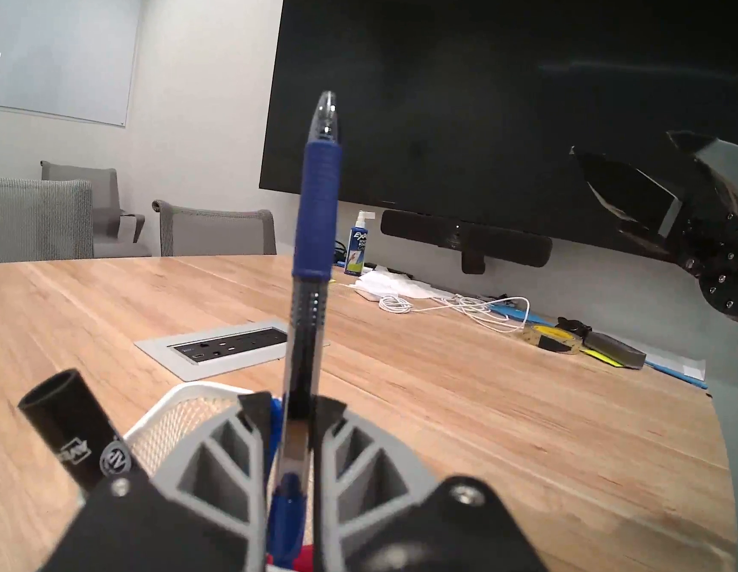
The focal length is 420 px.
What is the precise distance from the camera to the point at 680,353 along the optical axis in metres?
0.988

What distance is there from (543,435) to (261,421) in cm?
43.5

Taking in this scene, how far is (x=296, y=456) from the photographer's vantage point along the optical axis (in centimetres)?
11.9

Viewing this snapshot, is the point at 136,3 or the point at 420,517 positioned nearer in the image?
the point at 420,517

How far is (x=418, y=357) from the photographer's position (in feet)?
2.068

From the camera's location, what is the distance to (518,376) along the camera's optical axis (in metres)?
0.635

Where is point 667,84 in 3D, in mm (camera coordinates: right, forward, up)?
(656, 855, 432)

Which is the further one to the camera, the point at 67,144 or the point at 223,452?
the point at 67,144

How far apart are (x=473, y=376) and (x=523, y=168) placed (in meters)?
0.645

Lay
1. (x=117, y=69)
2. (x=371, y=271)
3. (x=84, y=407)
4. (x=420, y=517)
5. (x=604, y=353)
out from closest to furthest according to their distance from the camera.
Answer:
1. (x=420, y=517)
2. (x=84, y=407)
3. (x=604, y=353)
4. (x=371, y=271)
5. (x=117, y=69)

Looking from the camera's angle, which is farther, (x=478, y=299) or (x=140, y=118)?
(x=140, y=118)

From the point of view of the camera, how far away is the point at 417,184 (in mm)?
1194

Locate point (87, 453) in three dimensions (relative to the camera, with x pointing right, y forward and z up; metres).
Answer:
(-0.076, 0.098, -0.047)

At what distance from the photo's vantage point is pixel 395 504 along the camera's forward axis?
78 millimetres

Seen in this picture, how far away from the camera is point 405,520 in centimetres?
7.3

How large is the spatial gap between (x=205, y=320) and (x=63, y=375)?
0.516 metres

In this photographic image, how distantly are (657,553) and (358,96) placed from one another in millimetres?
1282

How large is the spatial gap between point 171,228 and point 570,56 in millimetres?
1077

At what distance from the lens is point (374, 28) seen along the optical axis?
1.220 metres

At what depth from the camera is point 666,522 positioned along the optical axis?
33.0 cm

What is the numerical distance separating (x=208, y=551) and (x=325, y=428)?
4.6 cm

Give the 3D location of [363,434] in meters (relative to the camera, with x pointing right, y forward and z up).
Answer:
(-0.001, 0.100, -0.036)

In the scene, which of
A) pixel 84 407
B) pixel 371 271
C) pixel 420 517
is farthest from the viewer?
pixel 371 271
